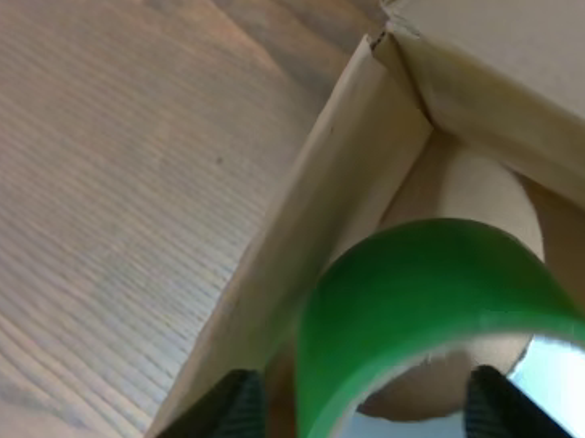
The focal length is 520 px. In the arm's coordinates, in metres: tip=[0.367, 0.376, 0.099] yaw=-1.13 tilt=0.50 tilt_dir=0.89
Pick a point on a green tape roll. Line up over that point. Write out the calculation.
Green tape roll: at (437, 283)
Where the gripper would land: (378, 383)
Gap right in the image ≈ 0.010 m
Gap up in the image ≈ 0.019 m
Image right, in the arm's axes = (cos(yaw), sin(yaw)) = (cos(-1.13), sin(-1.13)) = (0.427, -0.904)
Image up, in the arm's axes = (-sin(yaw), cos(yaw)) = (0.904, 0.427)
Move = gap right * image right + gap up * image up = 0.010 * (0.427, -0.904) + 0.019 * (0.904, 0.427) = (0.021, -0.001) m
Target = tip + move = (0.367, 0.376) + (0.021, -0.001) = (0.388, 0.375) m
Distance to move = sqrt(0.021^2 + (-0.001)^2) = 0.021 m
Lined up already (within 0.02 m)? 0.021 >= 0.02, so no
